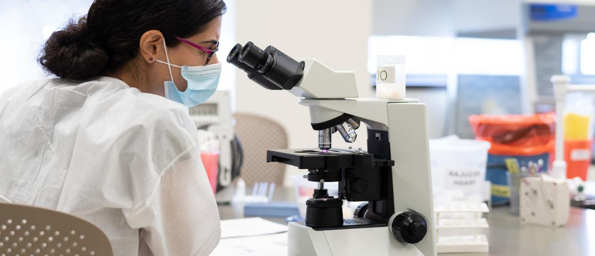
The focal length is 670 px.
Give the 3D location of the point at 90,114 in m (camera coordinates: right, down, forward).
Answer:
(-0.34, -0.02, 1.11)

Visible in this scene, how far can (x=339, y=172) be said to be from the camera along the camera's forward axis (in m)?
1.30

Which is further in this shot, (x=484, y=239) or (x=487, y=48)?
(x=487, y=48)

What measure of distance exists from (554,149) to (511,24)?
168 cm

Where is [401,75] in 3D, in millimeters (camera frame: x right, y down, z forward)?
(207, -105, 1319)

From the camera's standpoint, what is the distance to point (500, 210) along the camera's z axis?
199cm

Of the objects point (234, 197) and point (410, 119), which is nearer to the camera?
point (410, 119)

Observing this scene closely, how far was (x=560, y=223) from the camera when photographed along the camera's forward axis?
5.65ft

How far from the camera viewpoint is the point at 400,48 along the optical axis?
4.28 meters

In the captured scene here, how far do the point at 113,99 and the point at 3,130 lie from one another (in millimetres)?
216

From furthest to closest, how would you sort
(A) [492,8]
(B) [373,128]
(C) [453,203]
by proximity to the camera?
(A) [492,8] > (C) [453,203] > (B) [373,128]

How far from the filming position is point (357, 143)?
1556 mm

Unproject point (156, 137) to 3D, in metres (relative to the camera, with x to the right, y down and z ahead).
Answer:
(-0.23, 0.02, 1.09)

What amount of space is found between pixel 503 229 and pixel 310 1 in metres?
2.44

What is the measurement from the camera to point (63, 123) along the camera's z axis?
3.73 ft

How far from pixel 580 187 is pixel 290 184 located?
6.39ft

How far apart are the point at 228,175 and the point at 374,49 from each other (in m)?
2.20

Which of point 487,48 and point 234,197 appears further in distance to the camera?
point 487,48

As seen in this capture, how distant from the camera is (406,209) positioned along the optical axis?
129 cm

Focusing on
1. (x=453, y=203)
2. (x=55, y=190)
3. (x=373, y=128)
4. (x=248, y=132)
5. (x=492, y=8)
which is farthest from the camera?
(x=492, y=8)

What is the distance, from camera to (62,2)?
3727 millimetres

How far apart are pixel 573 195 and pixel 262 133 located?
4.69 ft

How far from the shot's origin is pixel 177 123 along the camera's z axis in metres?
1.12
